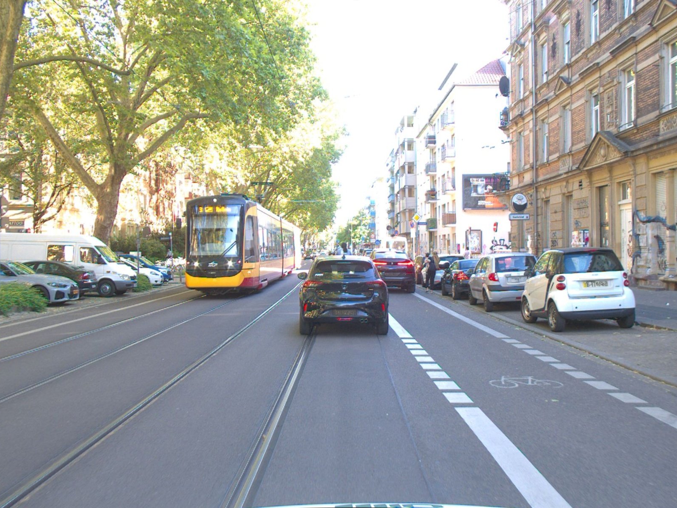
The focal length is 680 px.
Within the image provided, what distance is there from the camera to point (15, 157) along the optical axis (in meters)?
52.4

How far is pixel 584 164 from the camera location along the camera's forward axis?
1070 inches

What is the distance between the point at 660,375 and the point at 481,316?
8.67 metres

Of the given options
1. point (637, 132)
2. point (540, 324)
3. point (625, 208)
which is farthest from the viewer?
point (625, 208)

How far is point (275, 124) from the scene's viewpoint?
33.8 meters

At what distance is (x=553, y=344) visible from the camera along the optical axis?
38.1 ft

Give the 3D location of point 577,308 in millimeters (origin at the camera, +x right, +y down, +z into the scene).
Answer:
(4542, 987, 12895)

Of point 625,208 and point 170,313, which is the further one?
point 625,208

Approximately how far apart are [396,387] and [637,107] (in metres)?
19.0

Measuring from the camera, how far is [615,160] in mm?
24681

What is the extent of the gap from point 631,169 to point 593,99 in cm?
515

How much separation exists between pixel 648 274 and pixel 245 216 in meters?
13.9

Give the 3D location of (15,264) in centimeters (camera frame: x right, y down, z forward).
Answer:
(-1089, 33, 2327)

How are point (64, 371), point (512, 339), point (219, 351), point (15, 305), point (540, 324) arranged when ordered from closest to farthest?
1. point (64, 371)
2. point (219, 351)
3. point (512, 339)
4. point (540, 324)
5. point (15, 305)

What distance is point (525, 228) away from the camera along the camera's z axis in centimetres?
3698

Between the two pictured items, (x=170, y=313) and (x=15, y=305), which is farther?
(x=15, y=305)

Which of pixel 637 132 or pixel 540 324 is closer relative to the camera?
pixel 540 324

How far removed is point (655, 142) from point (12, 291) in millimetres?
20069

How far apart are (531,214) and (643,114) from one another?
41.8 feet

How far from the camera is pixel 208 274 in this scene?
23912 mm

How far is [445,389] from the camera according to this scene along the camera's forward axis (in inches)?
306

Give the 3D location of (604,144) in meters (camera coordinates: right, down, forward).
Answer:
(10.03, -3.93, 25.50)

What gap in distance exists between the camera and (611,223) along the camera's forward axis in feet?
82.8
